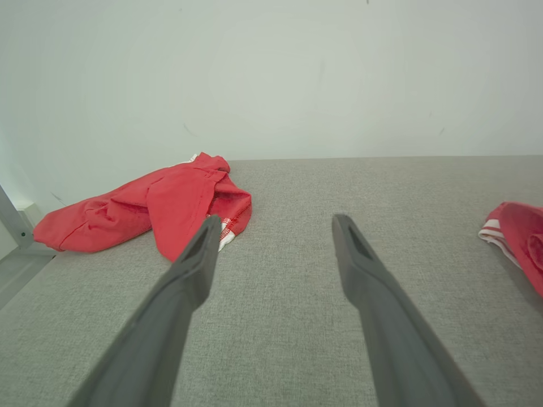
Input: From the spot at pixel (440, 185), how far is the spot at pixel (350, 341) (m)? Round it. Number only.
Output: 0.26
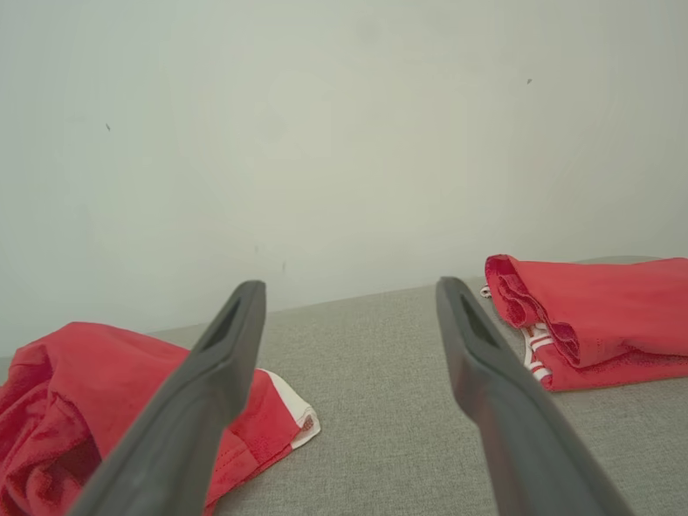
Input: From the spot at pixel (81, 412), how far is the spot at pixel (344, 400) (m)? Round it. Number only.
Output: 0.17
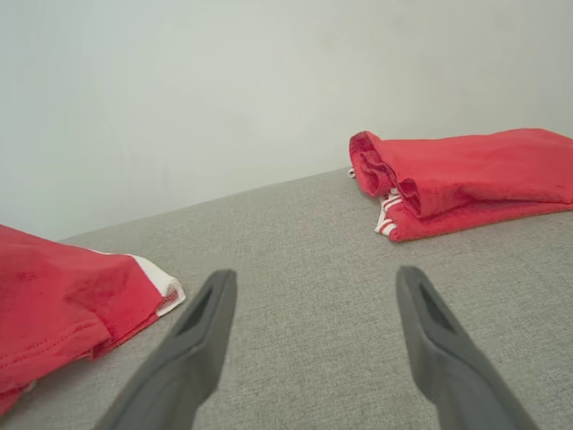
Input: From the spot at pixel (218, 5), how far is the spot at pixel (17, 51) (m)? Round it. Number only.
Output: 0.27
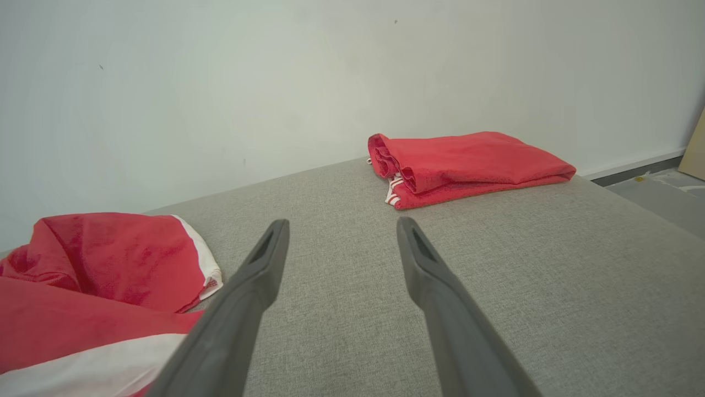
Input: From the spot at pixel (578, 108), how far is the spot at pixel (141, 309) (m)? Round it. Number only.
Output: 0.90
